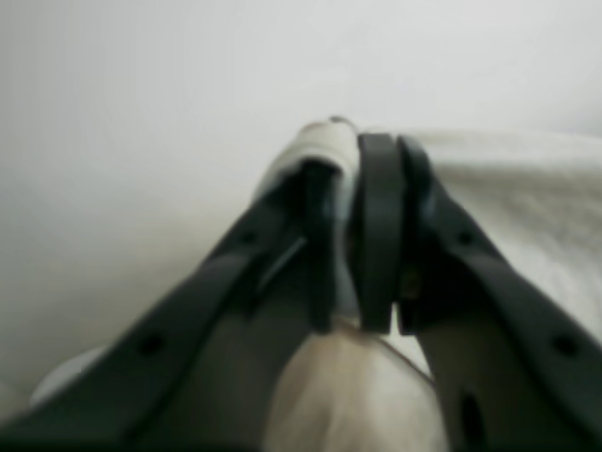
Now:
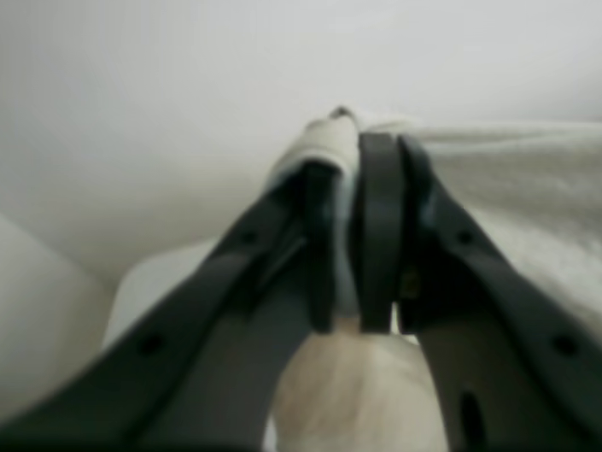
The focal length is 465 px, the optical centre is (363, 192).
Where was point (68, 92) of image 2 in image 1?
out of view
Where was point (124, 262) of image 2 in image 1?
[42, 365]
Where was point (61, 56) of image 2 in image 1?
out of view
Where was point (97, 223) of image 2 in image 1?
[10, 324]
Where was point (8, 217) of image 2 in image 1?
out of view
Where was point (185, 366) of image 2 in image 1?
on the gripper
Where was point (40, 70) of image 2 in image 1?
out of view
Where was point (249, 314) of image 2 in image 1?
on the gripper
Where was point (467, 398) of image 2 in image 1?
on the gripper
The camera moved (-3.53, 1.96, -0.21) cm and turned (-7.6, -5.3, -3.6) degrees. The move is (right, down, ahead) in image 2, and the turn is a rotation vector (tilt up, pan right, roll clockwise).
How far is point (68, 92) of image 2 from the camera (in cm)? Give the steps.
Match in image 1: out of view, so can't triangulate
Depth ≈ 56.8 cm
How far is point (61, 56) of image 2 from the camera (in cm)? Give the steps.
Match in image 1: out of view, so can't triangulate
Depth ≈ 53.4 cm
